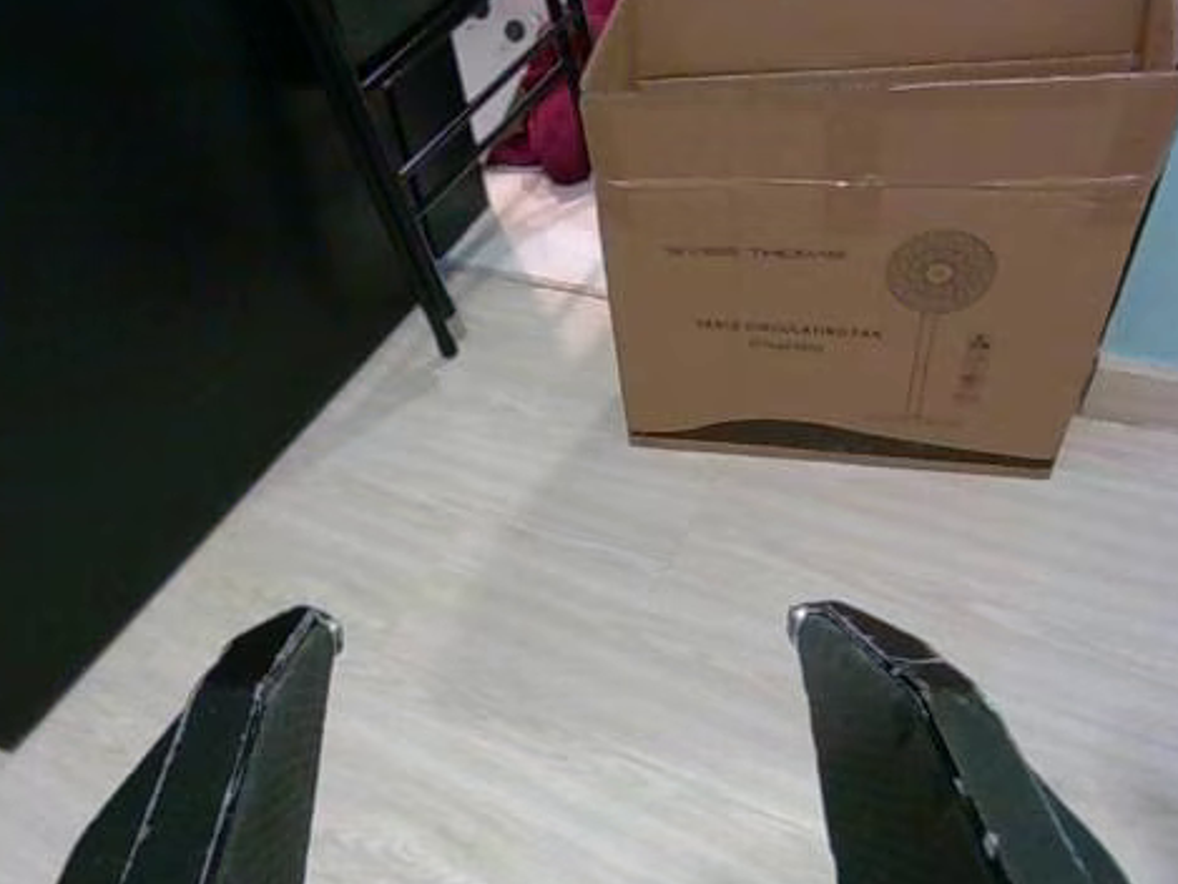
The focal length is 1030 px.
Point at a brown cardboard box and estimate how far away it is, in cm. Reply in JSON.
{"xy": [875, 169], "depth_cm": 76.8}
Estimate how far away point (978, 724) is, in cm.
8.1
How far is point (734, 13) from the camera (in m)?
0.874
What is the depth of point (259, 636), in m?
0.097
